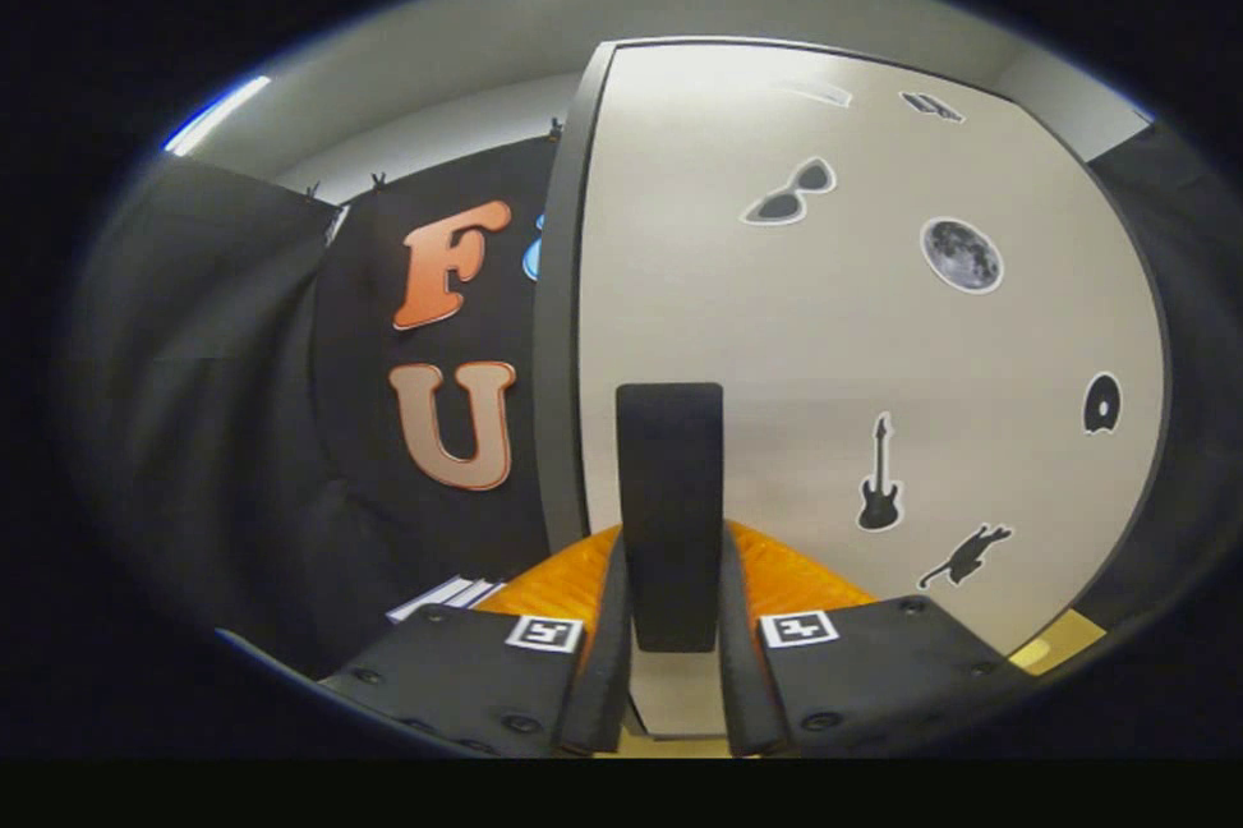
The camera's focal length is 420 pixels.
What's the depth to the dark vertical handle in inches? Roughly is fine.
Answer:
5 inches.
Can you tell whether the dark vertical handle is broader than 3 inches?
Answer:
Nope.
